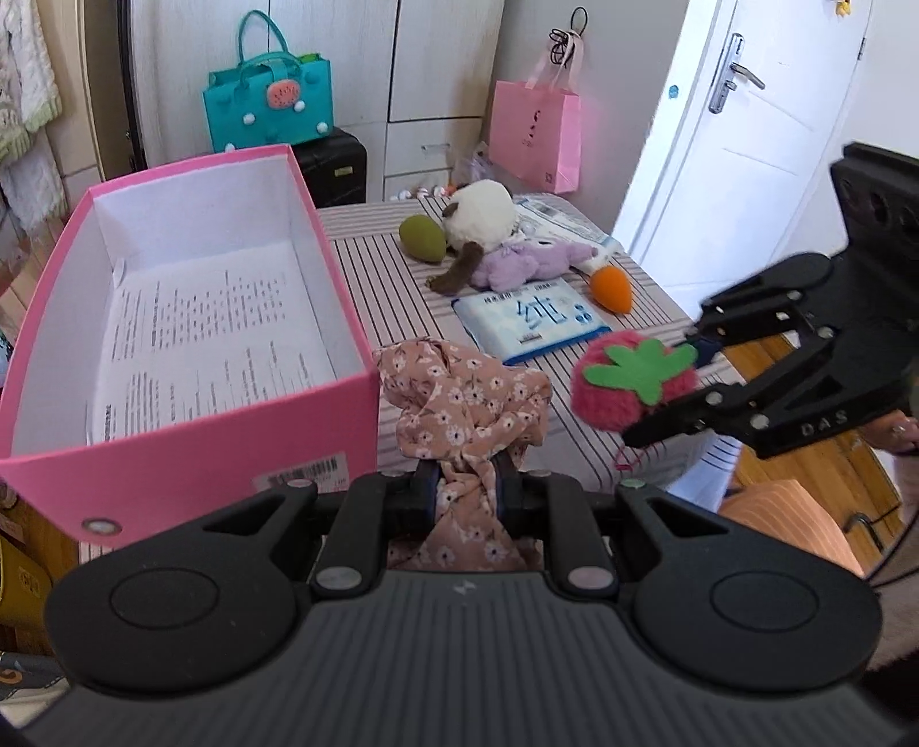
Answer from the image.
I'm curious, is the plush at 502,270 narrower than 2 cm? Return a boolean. False
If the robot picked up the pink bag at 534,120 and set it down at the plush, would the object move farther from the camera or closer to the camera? Closer
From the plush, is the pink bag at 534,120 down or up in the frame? Up
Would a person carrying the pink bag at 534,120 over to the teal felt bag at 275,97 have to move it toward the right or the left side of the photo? Left
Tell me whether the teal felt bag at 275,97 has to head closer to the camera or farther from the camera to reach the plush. Closer
